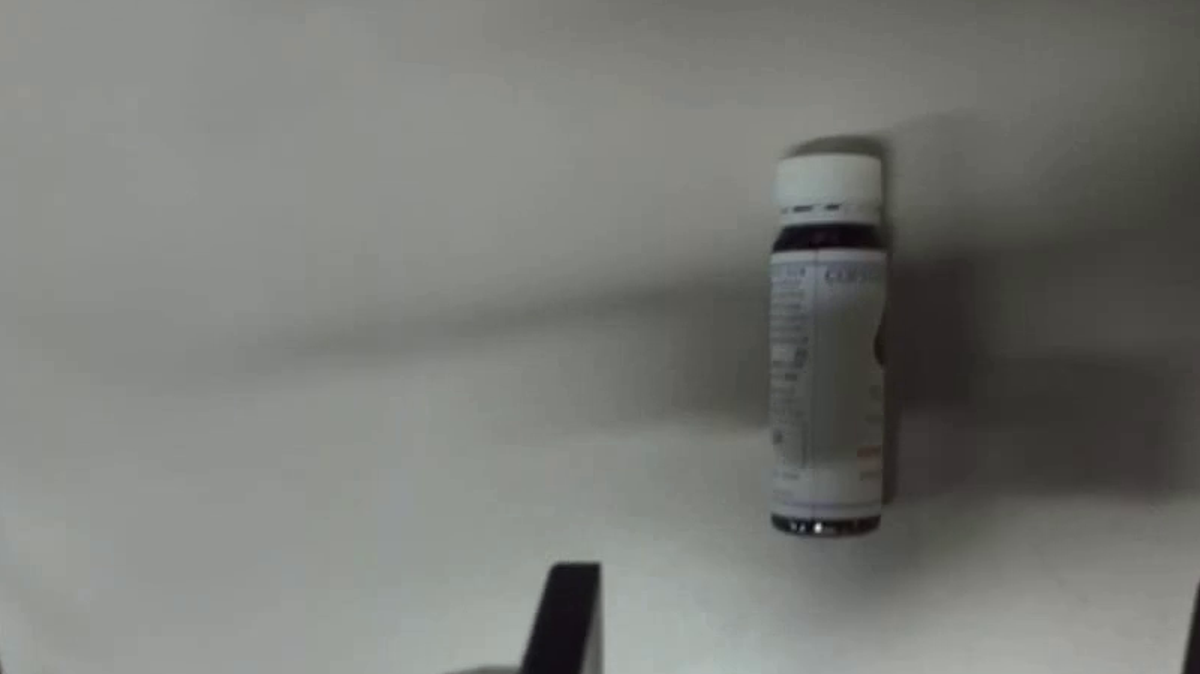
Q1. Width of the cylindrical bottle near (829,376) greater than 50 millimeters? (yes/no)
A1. No

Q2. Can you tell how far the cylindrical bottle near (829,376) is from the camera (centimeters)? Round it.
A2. The camera is 24 centimeters from the cylindrical bottle near (829,376).

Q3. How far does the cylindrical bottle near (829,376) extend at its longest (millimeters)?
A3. 87 millimeters, roughly.

